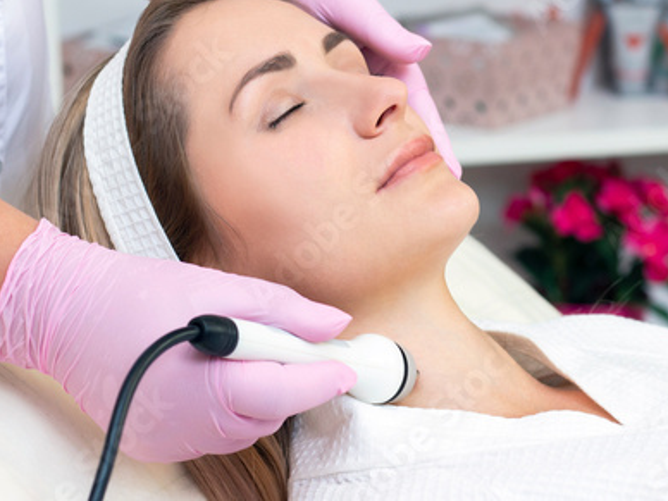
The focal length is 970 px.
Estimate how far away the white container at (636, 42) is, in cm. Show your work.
Edge pixels: (634, 3), (623, 94)
Physical span: about 23.4 cm
Apparent span = sqrt((634 - 623)^2 + (94 - 3)^2) = 92 px
Distance = focal length * physical span / apparent span = 970 * 23.4 / 92 = 246.7 cm
